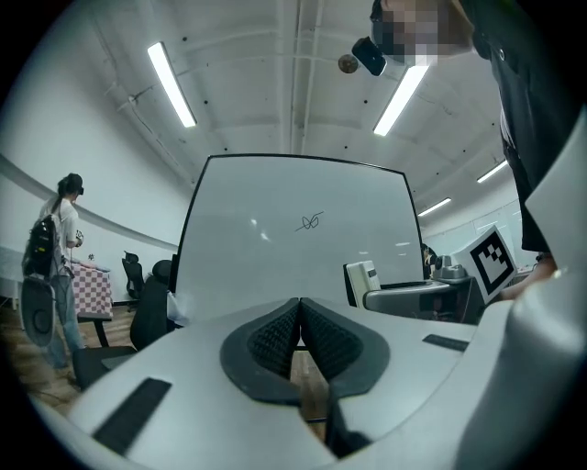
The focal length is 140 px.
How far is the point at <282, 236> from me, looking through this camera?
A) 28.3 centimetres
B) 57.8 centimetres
B
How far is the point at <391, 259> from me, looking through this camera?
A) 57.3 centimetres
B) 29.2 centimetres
A
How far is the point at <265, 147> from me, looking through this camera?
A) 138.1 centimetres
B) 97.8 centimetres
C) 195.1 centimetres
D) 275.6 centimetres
D
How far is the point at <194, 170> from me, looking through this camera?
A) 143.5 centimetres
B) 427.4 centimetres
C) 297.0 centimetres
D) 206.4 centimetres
C
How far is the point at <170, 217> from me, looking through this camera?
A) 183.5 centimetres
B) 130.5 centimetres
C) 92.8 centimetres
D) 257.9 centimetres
D
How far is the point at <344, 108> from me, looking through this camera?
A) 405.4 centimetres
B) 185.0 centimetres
B
